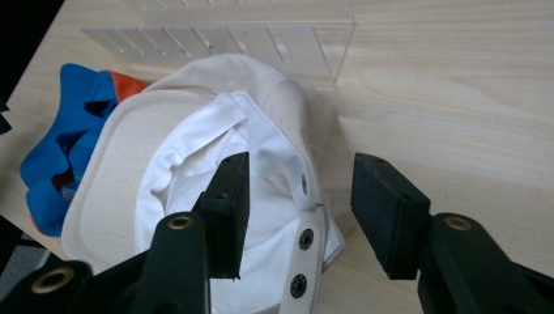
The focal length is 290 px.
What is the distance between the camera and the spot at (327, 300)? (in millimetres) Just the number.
197

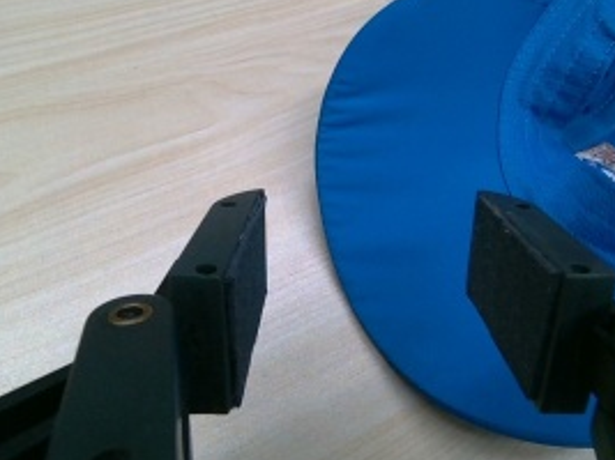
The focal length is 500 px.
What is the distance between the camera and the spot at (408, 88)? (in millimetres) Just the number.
171

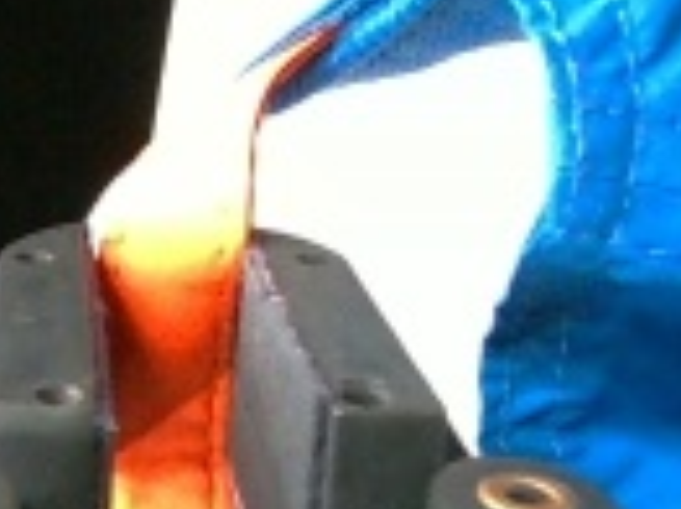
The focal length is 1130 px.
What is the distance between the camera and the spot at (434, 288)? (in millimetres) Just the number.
524

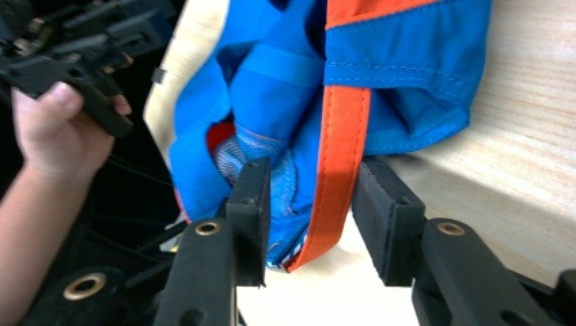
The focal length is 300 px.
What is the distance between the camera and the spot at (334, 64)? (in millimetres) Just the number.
80

